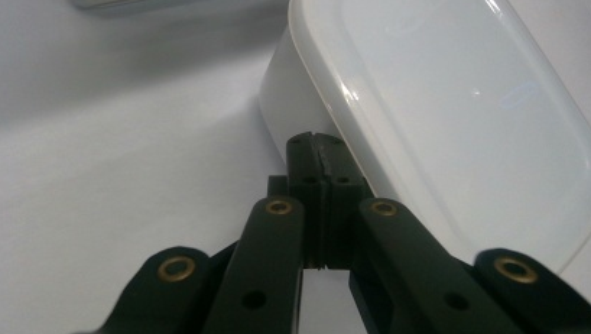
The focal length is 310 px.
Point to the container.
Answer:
[454,103]

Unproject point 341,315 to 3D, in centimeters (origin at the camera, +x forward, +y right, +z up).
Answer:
(14.1, 2.1, -6.7)

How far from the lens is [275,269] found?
5.9cm

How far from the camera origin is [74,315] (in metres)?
0.111

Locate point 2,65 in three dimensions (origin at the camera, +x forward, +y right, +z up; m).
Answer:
(0.128, -0.121, 0.042)

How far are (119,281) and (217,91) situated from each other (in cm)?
9.3

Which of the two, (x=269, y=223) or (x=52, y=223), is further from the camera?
(x=52, y=223)

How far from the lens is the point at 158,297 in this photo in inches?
2.14

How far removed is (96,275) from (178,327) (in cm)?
9.0

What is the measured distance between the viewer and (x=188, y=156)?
0.459 ft

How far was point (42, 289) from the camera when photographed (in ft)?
0.363

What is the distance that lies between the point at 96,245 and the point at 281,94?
0.305 feet

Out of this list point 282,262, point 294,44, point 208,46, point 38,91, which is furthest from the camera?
point 208,46

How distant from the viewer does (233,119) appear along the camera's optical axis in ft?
0.498

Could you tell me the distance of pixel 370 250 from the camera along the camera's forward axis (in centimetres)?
6.9

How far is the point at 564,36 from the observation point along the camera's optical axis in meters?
0.265

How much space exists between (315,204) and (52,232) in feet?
0.339

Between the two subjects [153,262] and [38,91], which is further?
[38,91]
